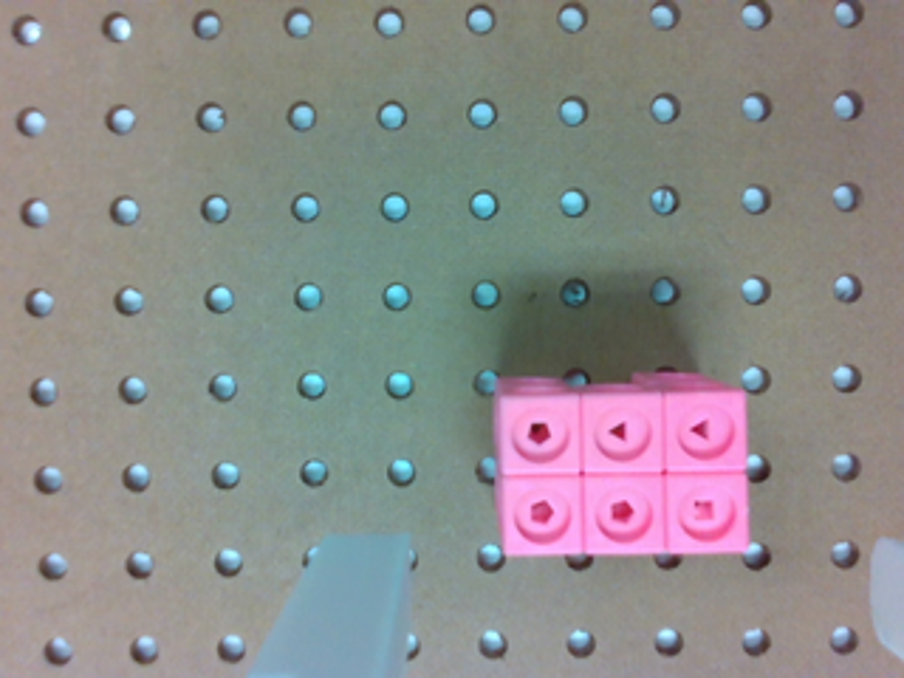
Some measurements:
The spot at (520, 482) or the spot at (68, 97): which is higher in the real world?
The spot at (520, 482) is higher.
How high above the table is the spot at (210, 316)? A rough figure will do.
Its height is 0 inches.
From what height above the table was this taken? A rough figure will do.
It's 10 inches up.
